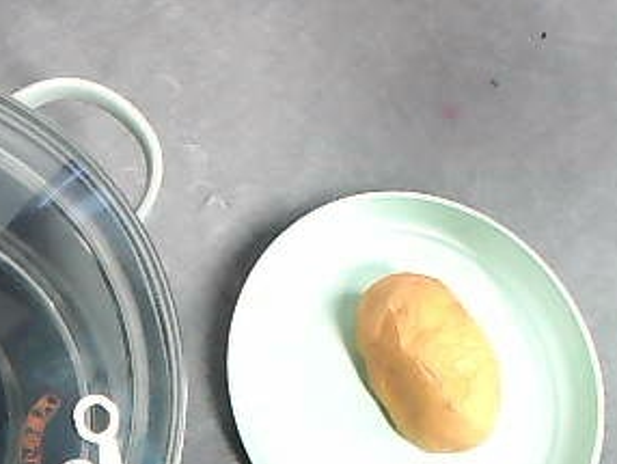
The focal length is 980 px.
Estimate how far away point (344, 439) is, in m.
0.505
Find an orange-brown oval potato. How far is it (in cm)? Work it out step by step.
Location: (428, 355)
Opposite edges: (377, 282), (480, 444)
Apparent size = sqrt((480 - 377)**2 + (444 - 282)**2) = 192 px
Physical size ~ 9.4 cm
Distance = focal length * physical size / apparent size = 980 * 9.4 / 192 = 48.0 cm
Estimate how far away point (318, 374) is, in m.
0.513
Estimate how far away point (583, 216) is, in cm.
58.1
